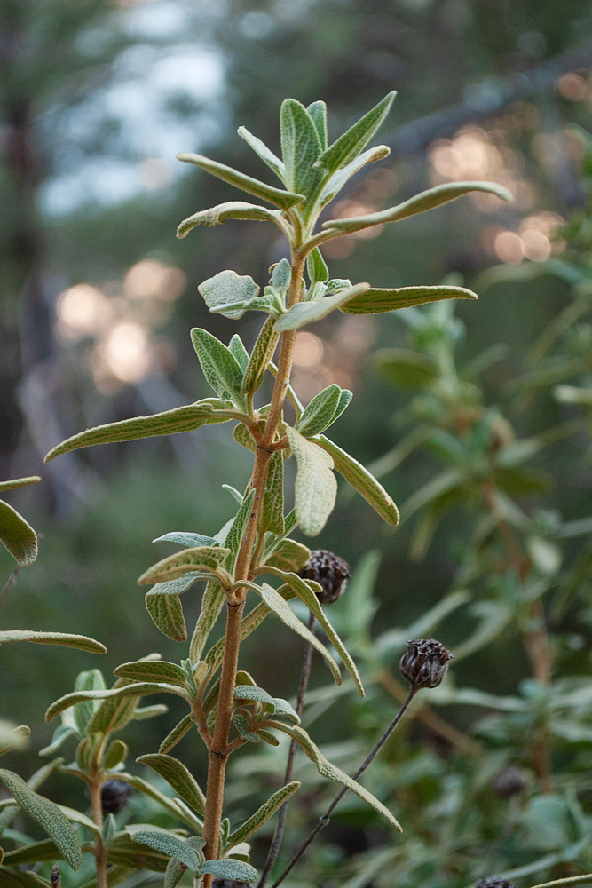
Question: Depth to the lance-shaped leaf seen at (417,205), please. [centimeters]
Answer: 23.0

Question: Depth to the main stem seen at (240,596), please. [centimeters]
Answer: 26.6

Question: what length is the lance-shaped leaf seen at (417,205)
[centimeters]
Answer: 4.3

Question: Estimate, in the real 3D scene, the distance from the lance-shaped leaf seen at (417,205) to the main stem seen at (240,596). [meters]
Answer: 0.111

